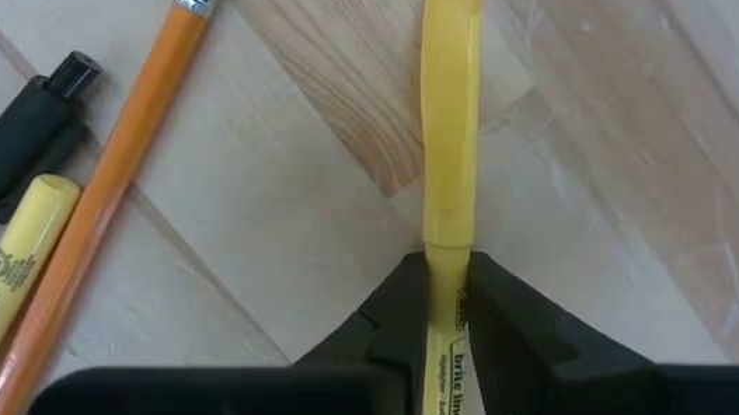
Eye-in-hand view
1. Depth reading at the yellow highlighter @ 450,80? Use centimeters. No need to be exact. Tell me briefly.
9 cm from the camera.
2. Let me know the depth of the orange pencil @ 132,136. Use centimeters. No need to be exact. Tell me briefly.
Its depth is about 10 cm.
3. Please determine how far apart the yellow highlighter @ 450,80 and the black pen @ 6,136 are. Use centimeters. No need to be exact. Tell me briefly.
About 9 cm, straight-line.
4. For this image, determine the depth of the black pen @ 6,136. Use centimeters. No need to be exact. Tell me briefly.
It's roughly 9 cm from the lens.
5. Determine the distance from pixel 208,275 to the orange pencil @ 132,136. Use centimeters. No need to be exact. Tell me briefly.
Roughly 3 cm in a straight line.
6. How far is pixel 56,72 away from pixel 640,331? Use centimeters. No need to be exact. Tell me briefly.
About 14 cm, straight-line.
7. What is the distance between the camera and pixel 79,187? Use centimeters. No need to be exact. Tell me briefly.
Approximately 10 cm.
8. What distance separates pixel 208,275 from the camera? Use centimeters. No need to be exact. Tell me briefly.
Around 11 cm.
